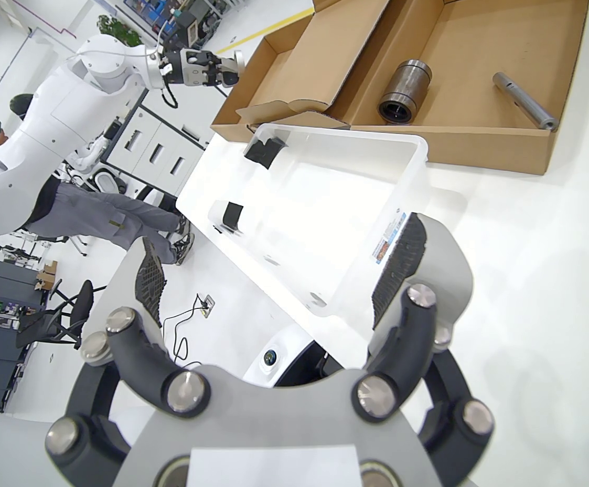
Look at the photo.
The surface at [254, 57] and the thin metal rod at pixel [525, 99] are 687 millimetres apart.
The thin metal rod at pixel [525, 99] appears at a camera distance of 230 millimetres.
The z-distance from the camera to the dark cylindrical bushing at pixel [404, 92] is 323 millimetres.
The surface at [136, 309] appears at a camera distance of 79 millimetres.
In the real scene, the dark cylindrical bushing at pixel [404, 92] and the surface at [313, 424] are separated by 392 millimetres, point to point.
The surface at [313, 424] is at a depth of 56 millimetres.
